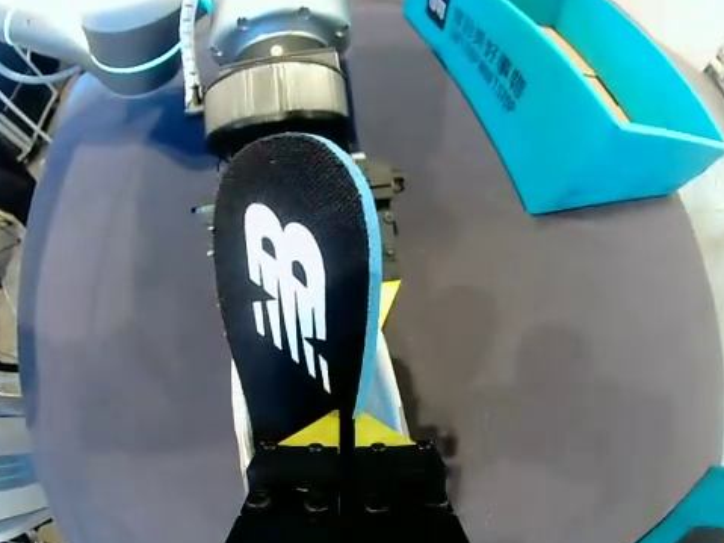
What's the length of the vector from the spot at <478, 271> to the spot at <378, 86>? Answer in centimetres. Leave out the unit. 22.7
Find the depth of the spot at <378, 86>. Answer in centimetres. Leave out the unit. 31.2
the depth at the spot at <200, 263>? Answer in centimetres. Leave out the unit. 25.5
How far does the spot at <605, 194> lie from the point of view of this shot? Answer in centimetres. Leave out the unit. 24.3
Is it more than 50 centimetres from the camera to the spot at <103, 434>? no
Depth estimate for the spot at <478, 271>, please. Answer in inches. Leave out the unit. 9.9
